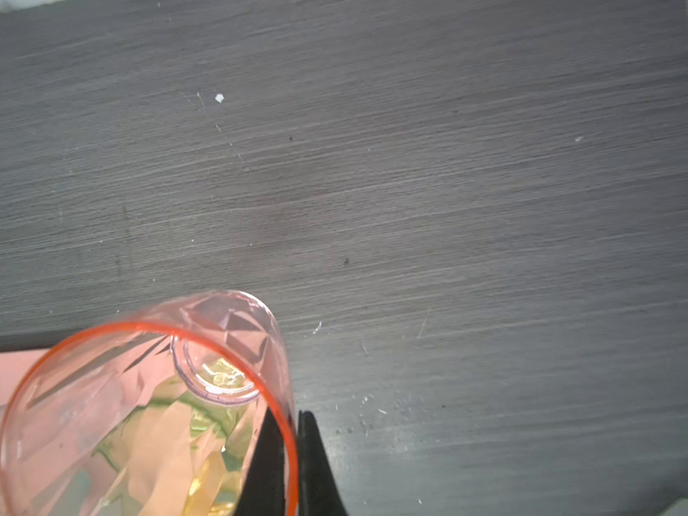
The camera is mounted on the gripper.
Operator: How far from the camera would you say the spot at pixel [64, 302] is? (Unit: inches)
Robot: 9.3 in.
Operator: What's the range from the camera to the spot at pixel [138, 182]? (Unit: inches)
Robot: 9.5 in.
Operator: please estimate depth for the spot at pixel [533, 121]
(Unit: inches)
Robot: 10.6 in.
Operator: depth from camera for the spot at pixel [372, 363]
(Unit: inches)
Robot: 10.2 in.
